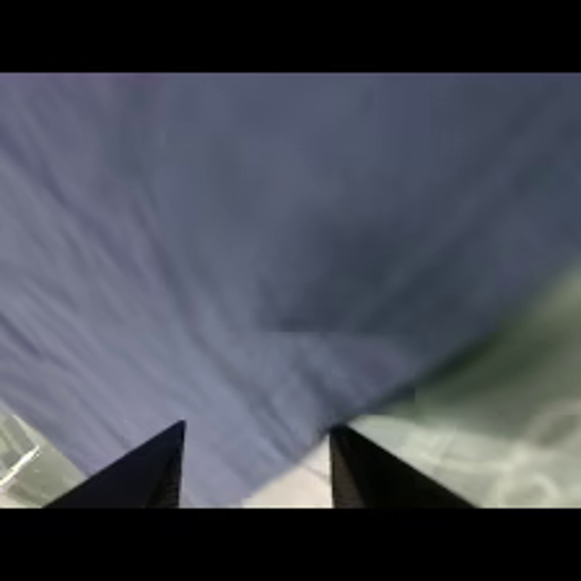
Operator: Camera-wise, the surface at (426, 92) or the surface at (462, 343), which is closer?
Robot: the surface at (426, 92)
Operator: Give me the range from the camera to the surface at (307, 278). A rough figure will do.
Robot: 0.16m
Operator: Depth estimate for the surface at (483, 434), please. A rough figure will do.
Robot: 0.15m
Operator: Which of the surface at (571, 322) and the surface at (424, 437) is at the front, depth-wise?
Robot: the surface at (571, 322)
Operator: I'd like to know the distance between the surface at (426, 92) and the surface at (483, 434). A rough figure will do.
Robot: 0.09m
Operator: How far is the surface at (486, 208) from where the picture was taken? A rough figure will do.
Robot: 0.11m
Operator: how far between the surface at (486, 208) and the surface at (462, 343)
A rough figure will do.
Robot: 0.04m
